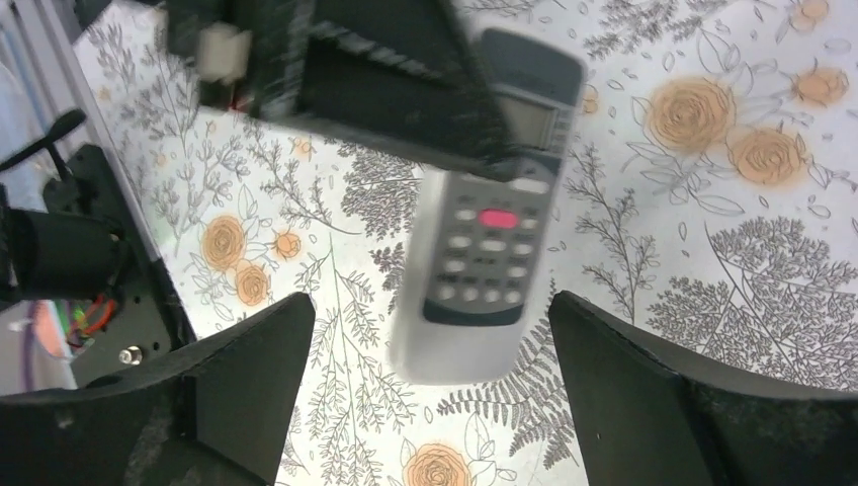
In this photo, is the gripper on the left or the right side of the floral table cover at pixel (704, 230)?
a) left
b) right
a)
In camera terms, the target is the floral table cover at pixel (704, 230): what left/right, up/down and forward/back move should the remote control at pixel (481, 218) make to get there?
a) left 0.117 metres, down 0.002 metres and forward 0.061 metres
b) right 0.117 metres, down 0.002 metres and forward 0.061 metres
b)
